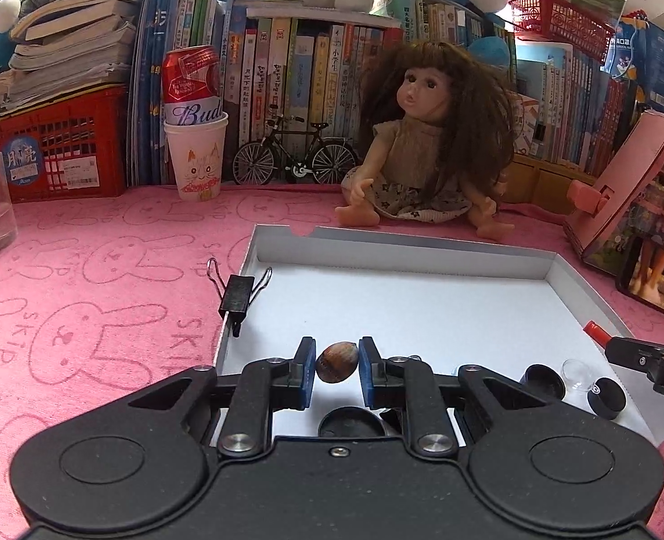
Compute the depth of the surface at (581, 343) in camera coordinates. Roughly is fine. 227 mm.
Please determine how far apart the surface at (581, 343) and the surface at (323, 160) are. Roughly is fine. 374 mm.
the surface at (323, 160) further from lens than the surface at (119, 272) Yes.
